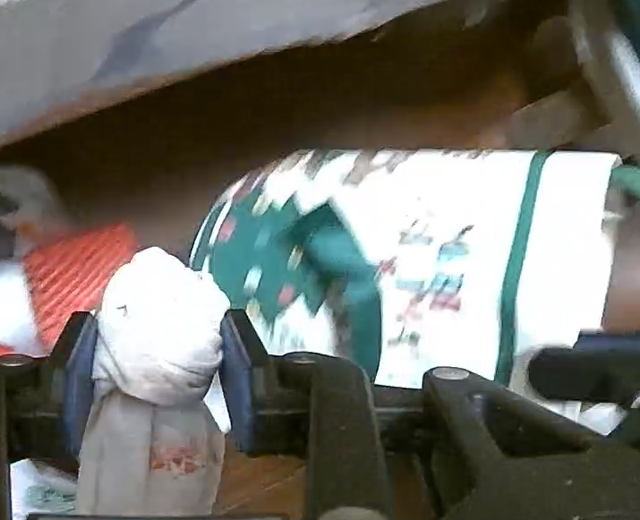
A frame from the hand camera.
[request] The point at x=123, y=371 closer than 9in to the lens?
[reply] Yes
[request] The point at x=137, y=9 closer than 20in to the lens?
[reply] Yes
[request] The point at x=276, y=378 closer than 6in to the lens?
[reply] Yes
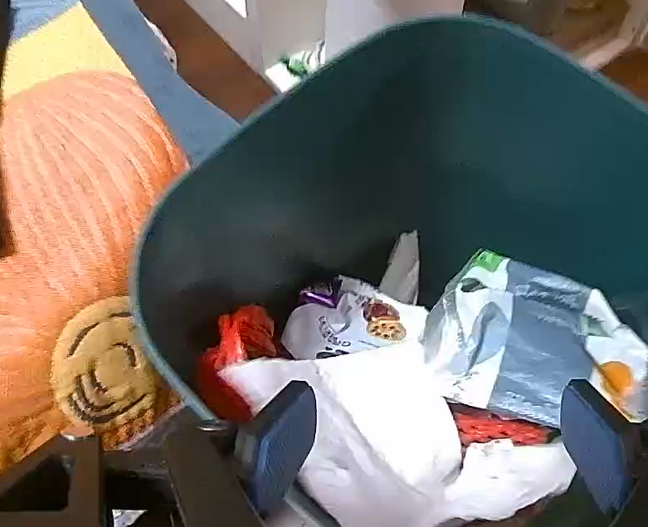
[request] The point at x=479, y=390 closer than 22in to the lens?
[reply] Yes
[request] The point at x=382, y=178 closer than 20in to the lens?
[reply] Yes
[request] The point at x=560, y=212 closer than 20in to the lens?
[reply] Yes
